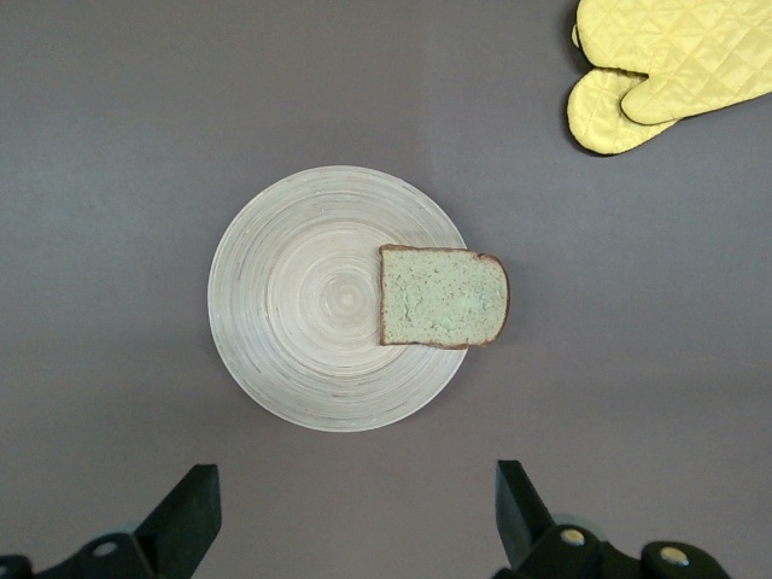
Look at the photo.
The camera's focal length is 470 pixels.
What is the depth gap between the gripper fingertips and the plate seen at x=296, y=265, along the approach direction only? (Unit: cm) 38.8 centimeters
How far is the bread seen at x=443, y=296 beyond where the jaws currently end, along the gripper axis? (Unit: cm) 35.0 centimeters
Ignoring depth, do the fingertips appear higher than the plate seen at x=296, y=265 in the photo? no
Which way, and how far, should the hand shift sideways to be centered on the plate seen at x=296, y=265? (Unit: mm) 99 millimeters left
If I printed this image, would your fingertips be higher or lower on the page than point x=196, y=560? higher
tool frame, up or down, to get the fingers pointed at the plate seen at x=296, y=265 up
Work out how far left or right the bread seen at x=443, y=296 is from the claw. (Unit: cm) 6.8 centimeters right
